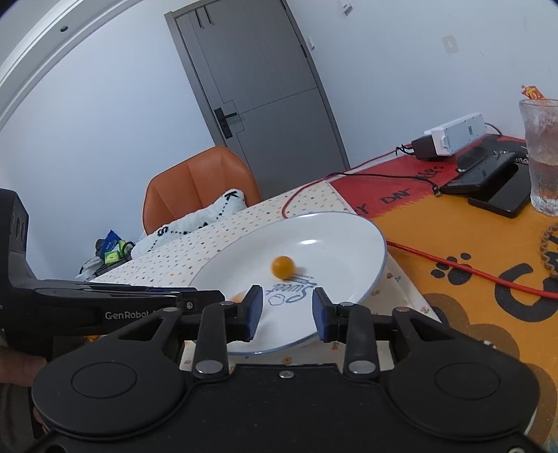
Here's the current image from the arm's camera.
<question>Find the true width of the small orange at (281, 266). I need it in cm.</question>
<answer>2.4</answer>
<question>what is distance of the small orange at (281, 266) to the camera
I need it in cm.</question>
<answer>26.3</answer>
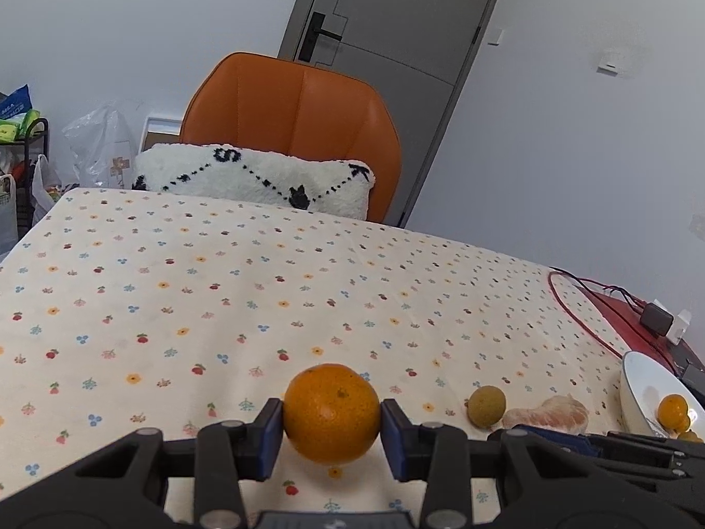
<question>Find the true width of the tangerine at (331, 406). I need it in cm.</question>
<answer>3.5</answer>
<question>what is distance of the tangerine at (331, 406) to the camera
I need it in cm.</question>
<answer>13.3</answer>
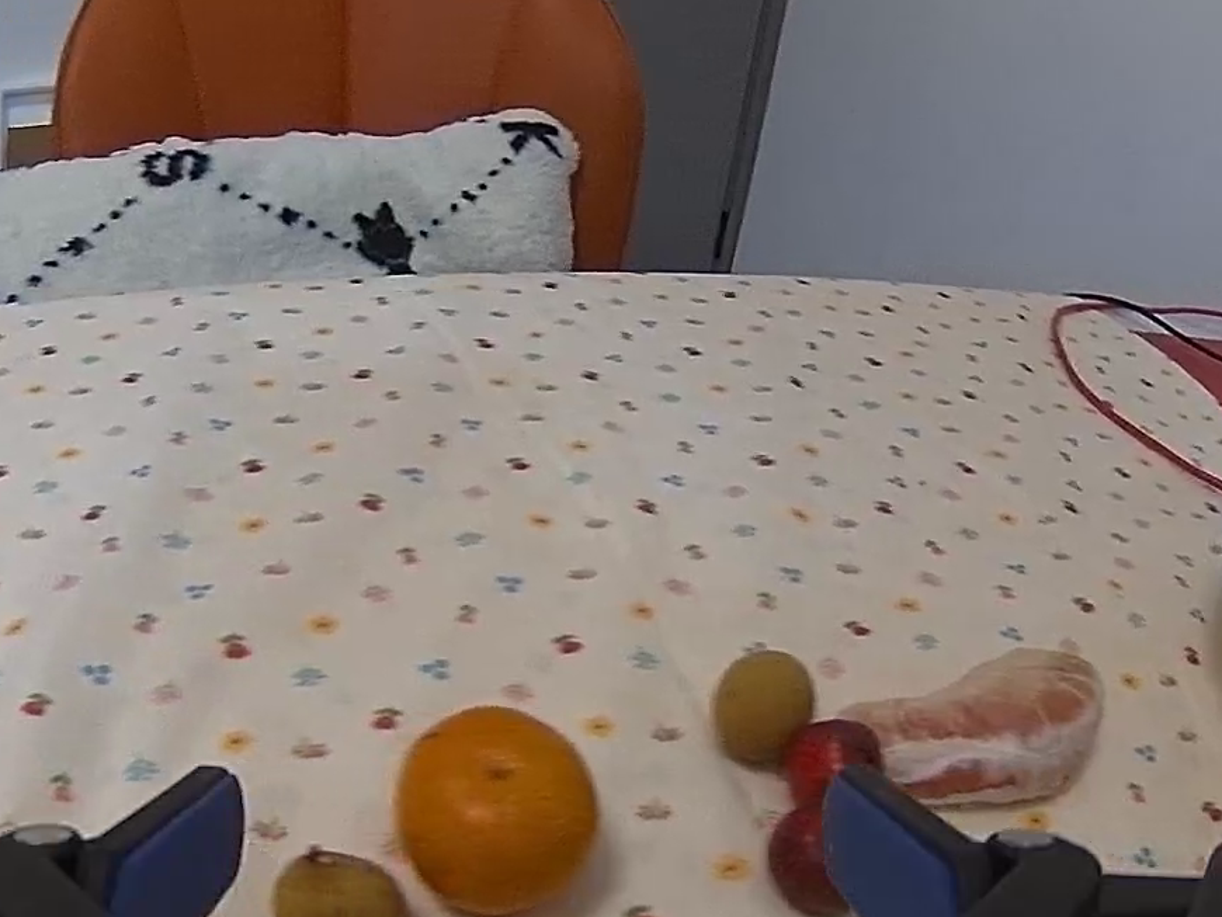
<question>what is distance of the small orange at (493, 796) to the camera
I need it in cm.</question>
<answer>19.5</answer>
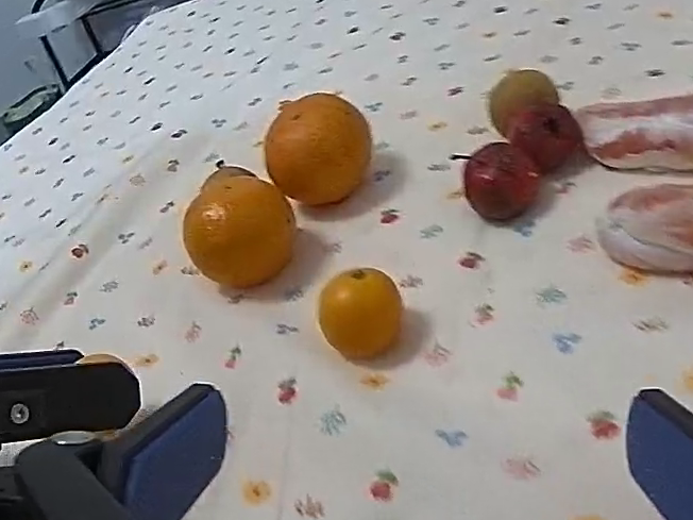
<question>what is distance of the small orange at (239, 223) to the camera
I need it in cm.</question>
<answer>25.5</answer>
